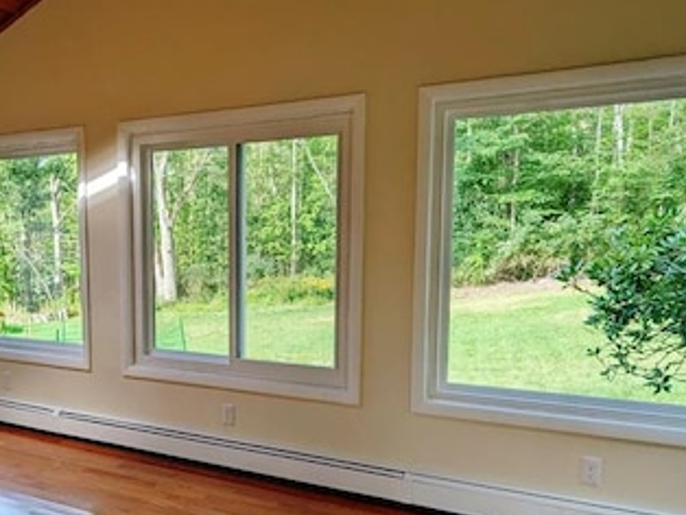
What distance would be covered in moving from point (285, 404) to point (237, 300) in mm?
670

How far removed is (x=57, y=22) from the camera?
400 centimetres

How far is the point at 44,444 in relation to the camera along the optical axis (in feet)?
12.9

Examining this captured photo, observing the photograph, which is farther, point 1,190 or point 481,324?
point 1,190

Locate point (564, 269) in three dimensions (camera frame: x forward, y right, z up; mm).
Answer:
(3188, 971, -67)

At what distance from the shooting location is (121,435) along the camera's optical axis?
3.90 metres

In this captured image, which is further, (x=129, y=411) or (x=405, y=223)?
(x=129, y=411)

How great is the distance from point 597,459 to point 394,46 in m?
2.10

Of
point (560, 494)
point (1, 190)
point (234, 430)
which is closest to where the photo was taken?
point (560, 494)

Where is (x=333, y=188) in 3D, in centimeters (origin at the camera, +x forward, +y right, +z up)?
(348, -8, 35)

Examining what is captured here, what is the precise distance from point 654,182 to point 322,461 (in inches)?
79.4

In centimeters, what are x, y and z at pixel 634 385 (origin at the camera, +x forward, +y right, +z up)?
(311, 125, -58)

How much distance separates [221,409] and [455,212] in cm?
169

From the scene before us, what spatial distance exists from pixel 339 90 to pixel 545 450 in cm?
198

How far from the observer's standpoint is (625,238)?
10.1 ft

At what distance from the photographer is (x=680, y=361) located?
3.06 m

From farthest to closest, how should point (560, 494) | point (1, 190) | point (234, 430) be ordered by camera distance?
point (1, 190) → point (234, 430) → point (560, 494)

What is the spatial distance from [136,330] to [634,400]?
2.70 m

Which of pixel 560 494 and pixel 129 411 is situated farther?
pixel 129 411

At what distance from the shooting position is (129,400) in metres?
3.90

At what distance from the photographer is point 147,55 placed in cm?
378

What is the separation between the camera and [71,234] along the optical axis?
4137mm

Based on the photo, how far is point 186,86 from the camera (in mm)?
3687
